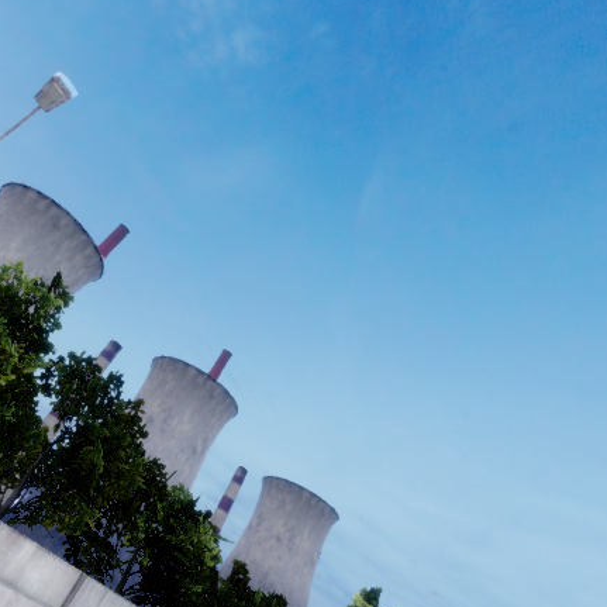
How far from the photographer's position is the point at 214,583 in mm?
21866

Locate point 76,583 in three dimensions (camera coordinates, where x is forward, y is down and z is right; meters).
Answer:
(11.55, 7.29, -5.98)

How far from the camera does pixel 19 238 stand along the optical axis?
70.3 meters

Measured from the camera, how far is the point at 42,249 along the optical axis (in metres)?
72.5

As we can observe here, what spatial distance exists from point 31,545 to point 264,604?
15.7 metres

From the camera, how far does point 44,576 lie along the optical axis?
35.8ft

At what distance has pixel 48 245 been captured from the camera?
7319cm

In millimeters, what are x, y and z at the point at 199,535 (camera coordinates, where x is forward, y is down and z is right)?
(18660, 9448, -4397)

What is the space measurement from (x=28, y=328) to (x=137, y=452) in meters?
6.40

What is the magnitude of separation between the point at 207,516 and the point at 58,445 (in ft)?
25.4

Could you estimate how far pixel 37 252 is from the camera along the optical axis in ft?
236

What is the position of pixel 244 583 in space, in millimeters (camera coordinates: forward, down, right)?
(22748, 13626, -3079)

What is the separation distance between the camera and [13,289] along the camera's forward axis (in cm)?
1313

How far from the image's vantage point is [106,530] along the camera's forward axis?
701 inches

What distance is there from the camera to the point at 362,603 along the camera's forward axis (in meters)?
29.0

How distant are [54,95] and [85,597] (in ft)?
40.8

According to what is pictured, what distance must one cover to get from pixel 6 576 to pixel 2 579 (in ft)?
0.31

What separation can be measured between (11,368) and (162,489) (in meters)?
11.4

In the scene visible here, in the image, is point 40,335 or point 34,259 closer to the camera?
point 40,335

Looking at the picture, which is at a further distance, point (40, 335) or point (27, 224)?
point (27, 224)
